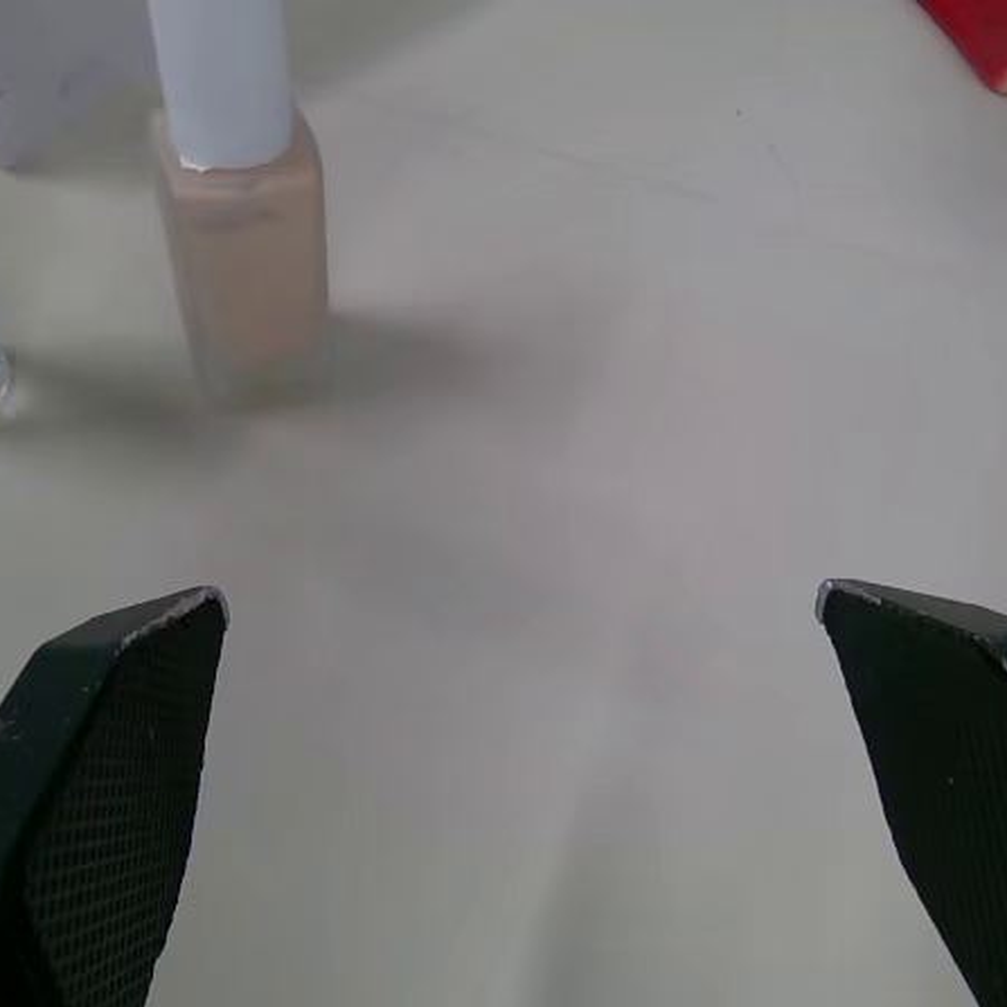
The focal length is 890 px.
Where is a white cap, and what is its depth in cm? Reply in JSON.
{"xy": [219, 46], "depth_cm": 16.8}
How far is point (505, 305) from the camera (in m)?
0.27
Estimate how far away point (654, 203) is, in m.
0.30
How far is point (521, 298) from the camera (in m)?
0.27
